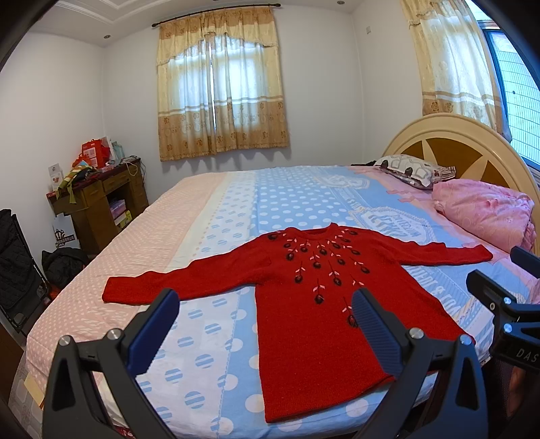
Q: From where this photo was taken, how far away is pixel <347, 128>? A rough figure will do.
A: 2.1 m
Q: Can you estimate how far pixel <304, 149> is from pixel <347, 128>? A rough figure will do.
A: 0.6 m
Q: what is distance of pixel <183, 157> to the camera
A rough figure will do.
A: 2.2 m
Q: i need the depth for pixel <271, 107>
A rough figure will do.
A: 2.0 m
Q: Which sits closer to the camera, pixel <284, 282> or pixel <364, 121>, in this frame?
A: Pixel <284, 282>
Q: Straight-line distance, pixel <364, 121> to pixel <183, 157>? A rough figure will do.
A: 2.2 m
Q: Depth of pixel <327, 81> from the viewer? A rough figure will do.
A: 1.9 m
